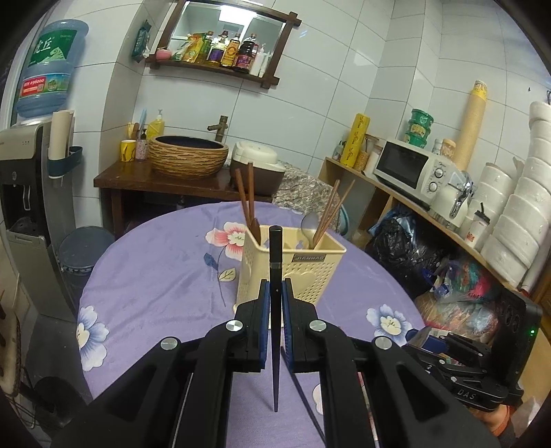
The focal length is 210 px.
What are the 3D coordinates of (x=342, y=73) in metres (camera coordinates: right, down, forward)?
(0.451, -1.067, 1.085)

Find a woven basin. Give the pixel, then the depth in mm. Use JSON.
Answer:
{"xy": [187, 155], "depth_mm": 731}

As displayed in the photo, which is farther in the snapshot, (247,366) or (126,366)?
(126,366)

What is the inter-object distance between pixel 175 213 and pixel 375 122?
1.349 meters

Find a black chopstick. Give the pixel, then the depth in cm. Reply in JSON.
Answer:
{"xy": [275, 248], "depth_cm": 10.0}

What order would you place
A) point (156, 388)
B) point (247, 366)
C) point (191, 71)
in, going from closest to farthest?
point (156, 388) → point (247, 366) → point (191, 71)

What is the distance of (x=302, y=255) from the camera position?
271 mm

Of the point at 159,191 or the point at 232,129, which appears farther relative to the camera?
the point at 232,129

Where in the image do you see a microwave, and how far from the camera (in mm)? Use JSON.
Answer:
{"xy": [409, 169], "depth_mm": 883}

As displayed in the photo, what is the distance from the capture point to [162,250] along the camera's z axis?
0.405 meters

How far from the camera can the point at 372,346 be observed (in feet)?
0.212

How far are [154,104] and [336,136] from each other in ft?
3.910

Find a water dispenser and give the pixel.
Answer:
(23, 192)

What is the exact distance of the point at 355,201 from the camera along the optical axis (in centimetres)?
136.8

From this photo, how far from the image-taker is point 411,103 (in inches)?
37.24

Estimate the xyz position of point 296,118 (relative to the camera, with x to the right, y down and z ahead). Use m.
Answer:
(0.127, -0.713, 1.193)

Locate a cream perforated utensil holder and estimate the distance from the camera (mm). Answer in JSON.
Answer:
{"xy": [310, 275], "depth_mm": 294}

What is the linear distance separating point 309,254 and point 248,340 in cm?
20.7

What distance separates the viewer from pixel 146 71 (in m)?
0.744

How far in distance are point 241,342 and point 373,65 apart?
5.867ft

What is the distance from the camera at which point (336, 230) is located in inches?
44.50

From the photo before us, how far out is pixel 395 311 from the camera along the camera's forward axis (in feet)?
1.470
